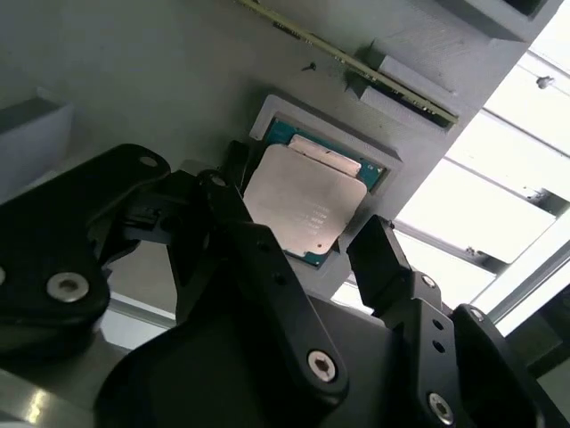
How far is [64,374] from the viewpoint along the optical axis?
5.6 cm

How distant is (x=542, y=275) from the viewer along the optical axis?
182 millimetres

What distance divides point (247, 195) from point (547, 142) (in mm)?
130

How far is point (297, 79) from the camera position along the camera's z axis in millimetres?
131

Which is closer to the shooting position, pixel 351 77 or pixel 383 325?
pixel 383 325

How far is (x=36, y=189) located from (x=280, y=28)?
8.9 cm

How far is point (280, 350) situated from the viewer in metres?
0.064

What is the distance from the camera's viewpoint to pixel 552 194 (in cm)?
16.1

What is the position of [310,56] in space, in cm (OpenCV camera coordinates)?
(1.0, -5.6, 12.7)

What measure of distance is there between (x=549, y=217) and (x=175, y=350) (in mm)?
179

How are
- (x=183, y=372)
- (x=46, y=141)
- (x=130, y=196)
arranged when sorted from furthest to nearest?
(x=46, y=141), (x=130, y=196), (x=183, y=372)

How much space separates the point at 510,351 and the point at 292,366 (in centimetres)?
7.5

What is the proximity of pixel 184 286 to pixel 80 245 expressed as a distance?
0.126 feet

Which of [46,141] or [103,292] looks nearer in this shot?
[103,292]

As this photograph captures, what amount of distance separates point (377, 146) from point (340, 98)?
2.3 cm

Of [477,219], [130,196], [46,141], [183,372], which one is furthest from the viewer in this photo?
[477,219]

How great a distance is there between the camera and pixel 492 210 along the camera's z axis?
0.165 meters

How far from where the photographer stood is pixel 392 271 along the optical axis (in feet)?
0.403

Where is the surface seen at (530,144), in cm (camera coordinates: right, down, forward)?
(10.6, -2.8, 14.9)

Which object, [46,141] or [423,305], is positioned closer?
[423,305]

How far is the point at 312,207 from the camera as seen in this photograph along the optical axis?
14.1 cm

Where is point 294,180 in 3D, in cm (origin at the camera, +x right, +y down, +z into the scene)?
(0.4, -1.2, 13.6)

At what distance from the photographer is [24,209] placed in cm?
7.0
